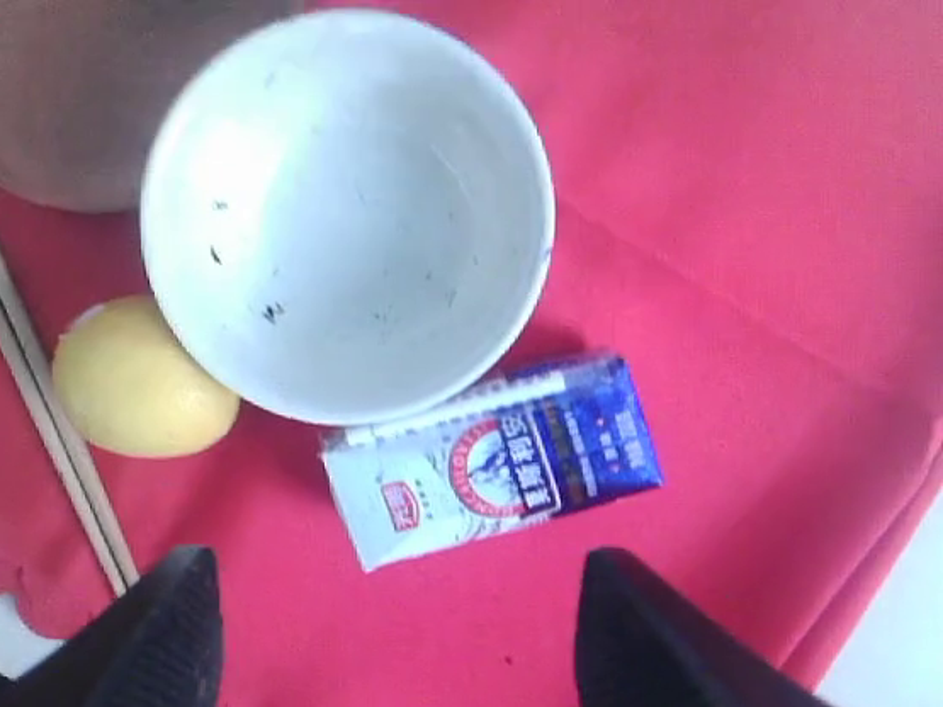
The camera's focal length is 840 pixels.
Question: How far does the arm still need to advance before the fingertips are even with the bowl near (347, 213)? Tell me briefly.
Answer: 21 centimeters forward.

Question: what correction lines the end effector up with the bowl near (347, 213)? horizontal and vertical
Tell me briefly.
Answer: Translate 2 centimeters to the left and 2 centimeters up.

